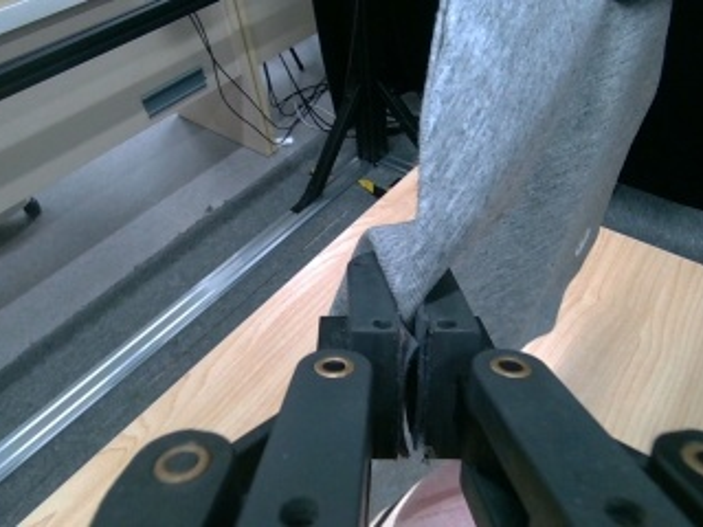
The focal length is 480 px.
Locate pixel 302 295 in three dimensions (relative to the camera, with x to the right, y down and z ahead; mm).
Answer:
(-55, 36, 533)

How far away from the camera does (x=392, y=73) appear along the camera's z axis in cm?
154.8

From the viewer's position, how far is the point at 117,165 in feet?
5.762

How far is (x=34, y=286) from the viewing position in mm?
1385

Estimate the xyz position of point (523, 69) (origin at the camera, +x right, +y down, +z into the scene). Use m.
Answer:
(0.034, -0.038, 0.093)

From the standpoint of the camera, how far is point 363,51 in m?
1.329

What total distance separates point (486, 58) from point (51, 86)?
1.307 m

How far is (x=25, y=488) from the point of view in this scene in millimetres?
1014

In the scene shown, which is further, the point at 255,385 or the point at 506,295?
the point at 255,385

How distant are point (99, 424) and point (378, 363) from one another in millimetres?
1228

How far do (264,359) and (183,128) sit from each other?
1.664 metres

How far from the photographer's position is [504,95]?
3.57 inches

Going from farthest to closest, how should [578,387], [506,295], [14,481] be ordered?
1. [14,481]
2. [578,387]
3. [506,295]

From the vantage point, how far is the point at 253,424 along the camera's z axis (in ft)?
1.426

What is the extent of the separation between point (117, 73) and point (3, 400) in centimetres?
86.1

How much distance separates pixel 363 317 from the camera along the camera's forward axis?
0.085 metres

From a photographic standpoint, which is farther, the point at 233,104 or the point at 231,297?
the point at 233,104

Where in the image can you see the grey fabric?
(526, 174)
